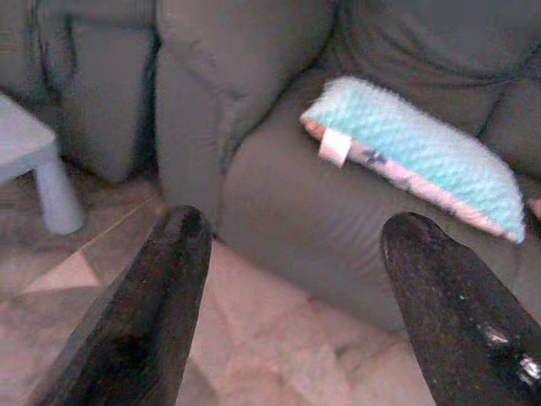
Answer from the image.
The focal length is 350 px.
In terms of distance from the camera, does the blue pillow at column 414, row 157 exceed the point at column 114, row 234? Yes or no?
No.

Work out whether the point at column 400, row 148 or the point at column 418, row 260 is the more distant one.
Out of the point at column 400, row 148 and the point at column 418, row 260, the one further from the camera is the point at column 400, row 148.

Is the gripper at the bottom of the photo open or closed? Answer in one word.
open

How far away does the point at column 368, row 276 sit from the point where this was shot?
The picture puts the point at column 368, row 276 at a depth of 63.5 cm.

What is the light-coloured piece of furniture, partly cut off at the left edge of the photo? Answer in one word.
table

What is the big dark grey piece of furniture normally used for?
sitting on

